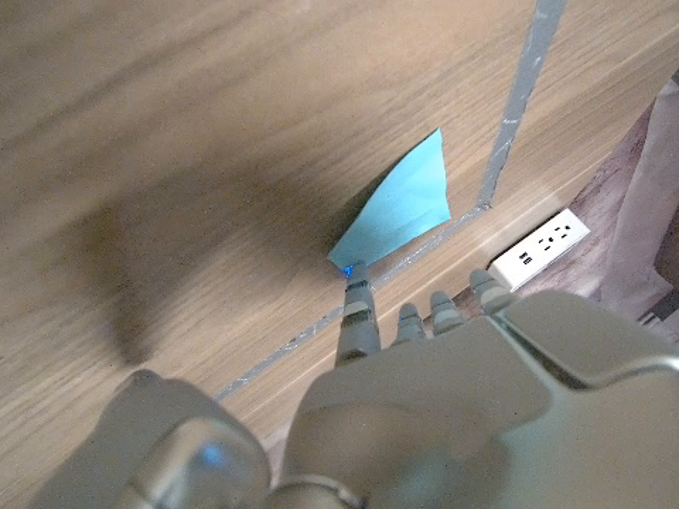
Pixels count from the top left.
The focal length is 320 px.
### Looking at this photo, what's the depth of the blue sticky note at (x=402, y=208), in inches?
Looking through the camera, the blue sticky note at (x=402, y=208) is about 6.9 inches away.

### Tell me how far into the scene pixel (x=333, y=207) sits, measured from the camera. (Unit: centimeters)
Pixel (x=333, y=207) lies at roughly 14.8 centimeters from the camera.

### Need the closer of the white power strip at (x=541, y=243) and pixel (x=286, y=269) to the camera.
The white power strip at (x=541, y=243) and pixel (x=286, y=269) differ in depth, and the closer of them is pixel (x=286, y=269).

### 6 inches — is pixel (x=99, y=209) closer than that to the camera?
Yes

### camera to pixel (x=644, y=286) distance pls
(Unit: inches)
The camera is separated from pixel (x=644, y=286) by 17.6 inches.

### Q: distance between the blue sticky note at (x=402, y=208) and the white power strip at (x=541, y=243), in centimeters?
The estimated distance from the white power strip at (x=541, y=243) to the blue sticky note at (x=402, y=208) is 37.1 centimeters.

